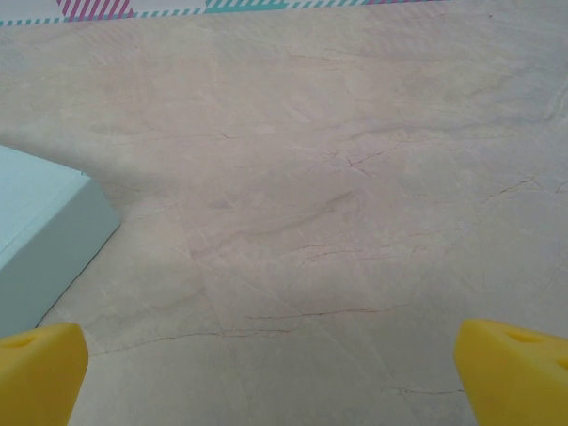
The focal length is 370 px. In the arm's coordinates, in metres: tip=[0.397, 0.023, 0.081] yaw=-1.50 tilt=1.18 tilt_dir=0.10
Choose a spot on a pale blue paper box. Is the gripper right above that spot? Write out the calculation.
Pale blue paper box: pixel (40, 218)
Going straight down, the gripper lands at: (283, 407)
Offset right in the image ~ -0.106 m
Offset up in the image ~ 0.070 m
Image right, in the arm's axes = (cos(yaw), sin(yaw)) = (cos(-1.50), sin(-1.50)) = (0.071, -0.997)
Image up, in the arm's axes = (-sin(yaw), cos(yaw)) = (0.997, 0.071)
Move = offset right * image right + offset up * image up = -0.106 * (0.071, -0.997) + 0.070 * (0.997, 0.071) = (0.062, 0.111) m
New position = tip + move = (0.397, 0.023) + (0.062, 0.111) = (0.459, 0.134) m
Distance to move = sqrt(0.062**2 + 0.111**2) = 0.127 m
Lined up (within 0.02 m)? 0.127 >= 0.02, so no
